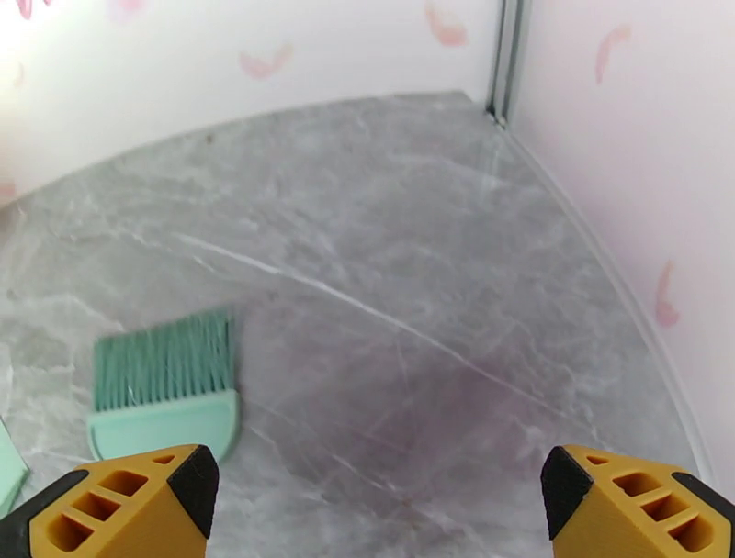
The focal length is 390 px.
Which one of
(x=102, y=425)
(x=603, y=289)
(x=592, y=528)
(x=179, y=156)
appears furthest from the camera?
(x=179, y=156)

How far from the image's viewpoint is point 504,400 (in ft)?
0.705

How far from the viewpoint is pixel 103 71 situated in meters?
0.325

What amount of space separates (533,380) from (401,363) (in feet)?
0.276

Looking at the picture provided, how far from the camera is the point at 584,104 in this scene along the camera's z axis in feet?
1.089

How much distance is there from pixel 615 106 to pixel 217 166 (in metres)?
0.414

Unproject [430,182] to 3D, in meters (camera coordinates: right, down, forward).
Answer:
(0.048, -0.091, 0.347)

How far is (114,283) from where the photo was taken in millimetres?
278

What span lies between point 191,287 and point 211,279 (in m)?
0.018

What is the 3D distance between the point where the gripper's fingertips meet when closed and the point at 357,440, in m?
0.120

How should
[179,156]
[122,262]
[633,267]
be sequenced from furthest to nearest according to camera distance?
[179,156], [633,267], [122,262]

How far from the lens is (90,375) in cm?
22.1

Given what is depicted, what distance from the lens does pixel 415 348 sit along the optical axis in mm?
240

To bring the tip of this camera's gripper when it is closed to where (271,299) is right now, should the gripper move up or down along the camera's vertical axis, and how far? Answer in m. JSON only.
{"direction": "up", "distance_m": 0.036}

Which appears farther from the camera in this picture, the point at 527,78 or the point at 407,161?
the point at 527,78

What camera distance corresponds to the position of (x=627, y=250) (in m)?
0.320

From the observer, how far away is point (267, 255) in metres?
0.292

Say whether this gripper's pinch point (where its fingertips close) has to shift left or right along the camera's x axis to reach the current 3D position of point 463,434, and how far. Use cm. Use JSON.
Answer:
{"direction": "right", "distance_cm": 4.6}

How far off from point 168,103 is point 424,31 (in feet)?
1.100

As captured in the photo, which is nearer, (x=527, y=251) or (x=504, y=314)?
(x=504, y=314)

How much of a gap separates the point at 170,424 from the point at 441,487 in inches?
6.58

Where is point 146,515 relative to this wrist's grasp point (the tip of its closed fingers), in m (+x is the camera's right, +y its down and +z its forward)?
(-0.049, -0.001, -0.034)

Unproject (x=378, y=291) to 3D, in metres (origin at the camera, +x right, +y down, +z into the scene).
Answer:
(0.001, 0.007, 0.269)

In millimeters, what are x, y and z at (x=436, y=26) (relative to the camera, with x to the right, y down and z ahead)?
(74, -320, 402)

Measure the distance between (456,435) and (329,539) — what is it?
3.62 inches

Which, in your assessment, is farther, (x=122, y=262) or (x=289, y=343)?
(x=122, y=262)

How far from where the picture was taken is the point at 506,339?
0.243 m
